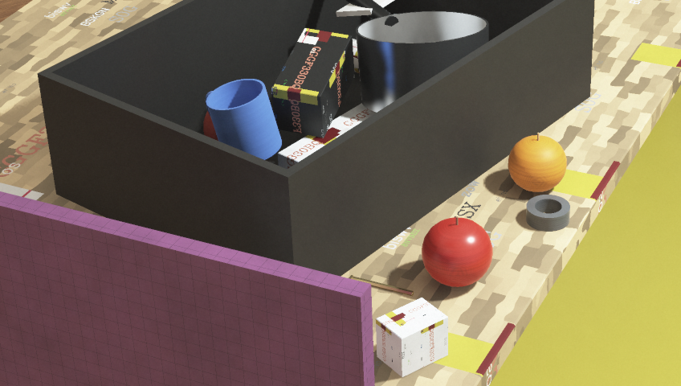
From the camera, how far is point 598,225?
3.03 meters

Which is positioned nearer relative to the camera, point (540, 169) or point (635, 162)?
point (540, 169)

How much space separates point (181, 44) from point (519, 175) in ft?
1.57

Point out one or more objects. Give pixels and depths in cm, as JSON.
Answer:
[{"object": "hex key", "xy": [384, 286], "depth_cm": 181.3}, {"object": "box", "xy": [313, 82], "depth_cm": 199.6}]

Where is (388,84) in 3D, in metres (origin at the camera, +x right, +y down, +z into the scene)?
(0.060, -0.135, 2.017)

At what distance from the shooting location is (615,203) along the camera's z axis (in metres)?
3.10

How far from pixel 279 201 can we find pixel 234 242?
11.1 cm

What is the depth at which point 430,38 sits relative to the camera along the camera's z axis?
2.15m

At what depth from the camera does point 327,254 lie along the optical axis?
1.81m

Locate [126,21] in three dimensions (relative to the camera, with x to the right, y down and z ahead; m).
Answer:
(-0.322, -0.258, 2.428)

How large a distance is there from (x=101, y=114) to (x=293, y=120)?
262 millimetres

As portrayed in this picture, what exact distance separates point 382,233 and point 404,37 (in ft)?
1.21

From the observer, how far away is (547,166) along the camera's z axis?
1.94 m

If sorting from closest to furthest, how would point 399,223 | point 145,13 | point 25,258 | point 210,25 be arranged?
1. point 25,258
2. point 399,223
3. point 210,25
4. point 145,13

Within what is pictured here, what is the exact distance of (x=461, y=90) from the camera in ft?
6.28

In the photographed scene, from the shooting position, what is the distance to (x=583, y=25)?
2096 mm

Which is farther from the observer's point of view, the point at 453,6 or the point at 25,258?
the point at 453,6

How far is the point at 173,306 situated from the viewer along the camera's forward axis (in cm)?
140.1
